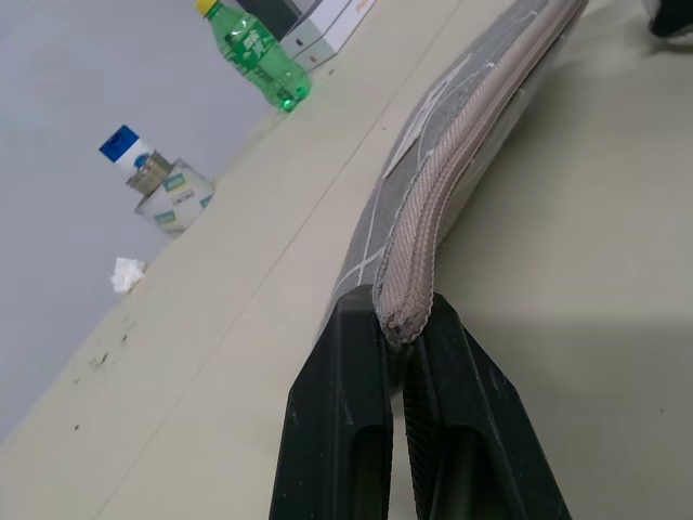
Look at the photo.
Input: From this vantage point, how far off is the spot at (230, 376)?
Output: around 246 millimeters
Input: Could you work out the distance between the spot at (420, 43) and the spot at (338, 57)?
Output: around 202 millimeters
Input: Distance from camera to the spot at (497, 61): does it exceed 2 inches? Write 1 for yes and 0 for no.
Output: 1
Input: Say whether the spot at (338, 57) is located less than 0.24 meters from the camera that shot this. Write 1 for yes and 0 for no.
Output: 0
